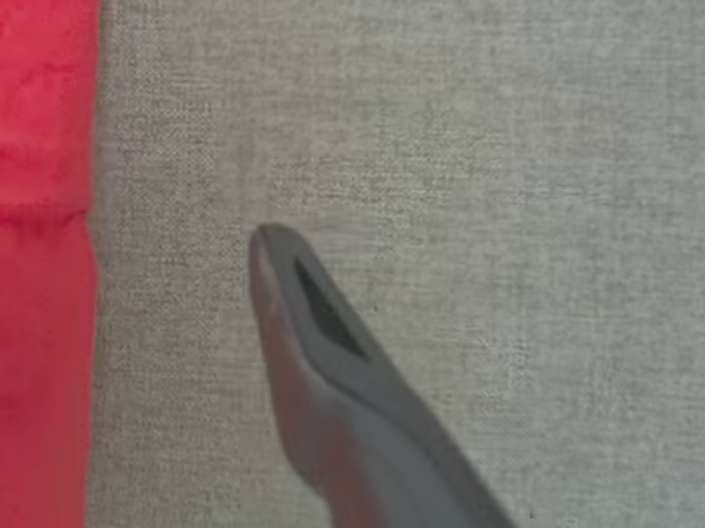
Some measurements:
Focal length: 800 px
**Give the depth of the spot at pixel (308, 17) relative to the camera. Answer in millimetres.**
roughly 168 millimetres

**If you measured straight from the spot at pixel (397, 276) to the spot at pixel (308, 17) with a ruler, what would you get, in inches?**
roughly 2.2 inches

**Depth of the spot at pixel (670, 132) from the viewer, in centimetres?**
roughly 18.2 centimetres

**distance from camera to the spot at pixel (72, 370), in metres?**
roughly 0.142 metres

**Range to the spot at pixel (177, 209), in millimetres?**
roughly 164 millimetres

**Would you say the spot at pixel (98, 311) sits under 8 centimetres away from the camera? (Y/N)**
N

